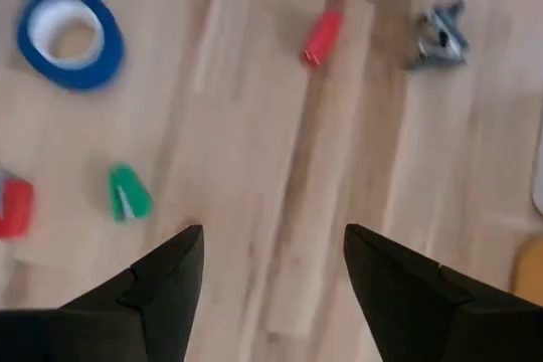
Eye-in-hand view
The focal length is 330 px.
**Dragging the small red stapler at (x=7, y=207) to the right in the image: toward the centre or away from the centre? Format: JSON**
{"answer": "toward the centre"}

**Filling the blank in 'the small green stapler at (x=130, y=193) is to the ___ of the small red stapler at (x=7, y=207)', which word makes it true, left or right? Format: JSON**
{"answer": "right"}

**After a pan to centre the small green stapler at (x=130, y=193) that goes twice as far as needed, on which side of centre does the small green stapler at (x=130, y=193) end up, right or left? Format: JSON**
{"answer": "right"}

